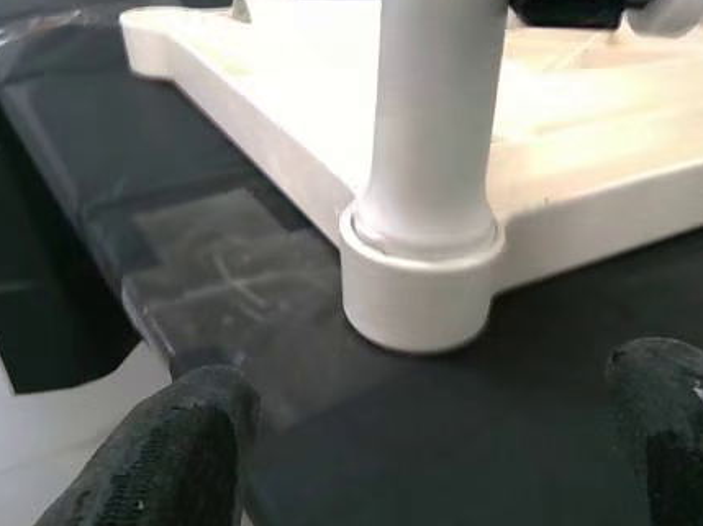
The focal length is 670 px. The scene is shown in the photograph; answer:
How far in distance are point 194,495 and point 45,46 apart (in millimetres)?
463

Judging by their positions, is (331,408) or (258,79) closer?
(331,408)

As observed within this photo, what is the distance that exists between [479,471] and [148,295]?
0.13m

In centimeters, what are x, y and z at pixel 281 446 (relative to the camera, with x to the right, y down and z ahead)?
(-1.9, 5.1, 18.1)

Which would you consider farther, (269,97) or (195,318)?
(269,97)

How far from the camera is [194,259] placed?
0.849 feet

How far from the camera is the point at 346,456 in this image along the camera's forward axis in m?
0.18

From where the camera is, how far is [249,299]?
0.777ft

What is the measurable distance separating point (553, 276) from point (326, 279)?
0.08m

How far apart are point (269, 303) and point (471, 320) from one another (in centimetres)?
7.1

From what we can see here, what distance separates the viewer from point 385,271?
7.86 inches

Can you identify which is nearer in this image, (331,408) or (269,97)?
(331,408)

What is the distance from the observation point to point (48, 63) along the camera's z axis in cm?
44.4

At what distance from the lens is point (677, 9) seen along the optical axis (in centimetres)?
15.7

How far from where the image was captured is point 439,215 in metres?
0.19

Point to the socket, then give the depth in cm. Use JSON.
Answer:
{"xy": [423, 271], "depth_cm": 19.6}

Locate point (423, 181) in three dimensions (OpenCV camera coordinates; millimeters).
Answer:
(21, -23, 189)

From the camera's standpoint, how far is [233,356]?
0.21 meters
